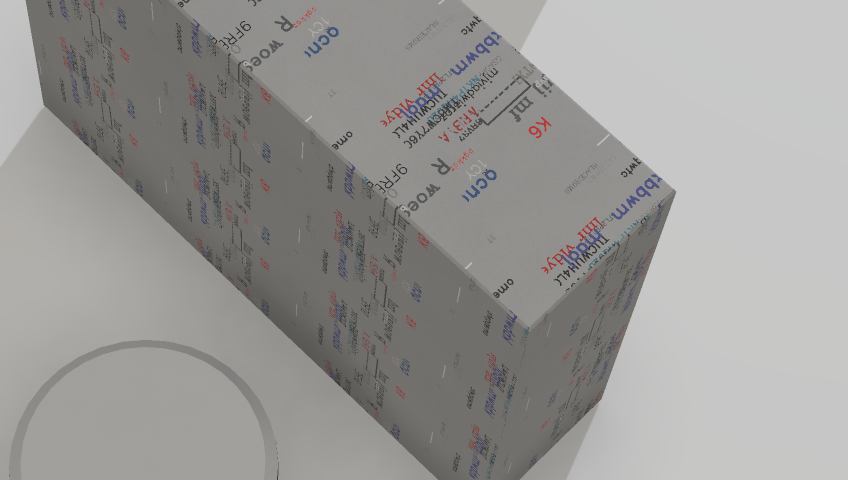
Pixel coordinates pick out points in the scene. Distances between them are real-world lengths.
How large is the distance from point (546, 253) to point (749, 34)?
25.3 centimetres

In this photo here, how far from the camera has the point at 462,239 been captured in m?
0.707

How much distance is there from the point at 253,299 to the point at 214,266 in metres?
0.019

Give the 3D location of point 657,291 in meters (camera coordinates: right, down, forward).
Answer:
(0.080, 0.018, 0.891)

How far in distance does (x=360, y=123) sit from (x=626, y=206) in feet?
0.252

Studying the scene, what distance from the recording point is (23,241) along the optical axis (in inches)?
34.84

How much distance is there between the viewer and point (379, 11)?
2.404 feet

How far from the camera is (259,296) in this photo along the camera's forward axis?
86.8 cm

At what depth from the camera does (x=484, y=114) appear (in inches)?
28.42

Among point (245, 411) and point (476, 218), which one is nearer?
point (476, 218)

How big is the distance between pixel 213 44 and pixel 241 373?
6.85 inches

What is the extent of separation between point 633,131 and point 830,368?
109mm

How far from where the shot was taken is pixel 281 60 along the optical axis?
2.378 ft

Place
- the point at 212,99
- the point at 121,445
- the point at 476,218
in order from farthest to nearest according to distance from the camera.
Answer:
the point at 121,445
the point at 212,99
the point at 476,218

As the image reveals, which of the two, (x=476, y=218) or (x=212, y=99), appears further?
(x=212, y=99)

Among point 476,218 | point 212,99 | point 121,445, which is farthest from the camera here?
point 121,445

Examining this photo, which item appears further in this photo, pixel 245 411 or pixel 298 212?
pixel 245 411

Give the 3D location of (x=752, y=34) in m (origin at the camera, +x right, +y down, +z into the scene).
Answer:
(0.118, -0.074, 0.933)

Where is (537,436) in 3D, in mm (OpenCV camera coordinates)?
(36, 63, 828)

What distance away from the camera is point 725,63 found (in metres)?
0.927

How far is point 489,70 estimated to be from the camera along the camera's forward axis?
28.64 inches

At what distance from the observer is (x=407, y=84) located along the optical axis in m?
0.724

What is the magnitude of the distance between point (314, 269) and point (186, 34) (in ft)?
0.321
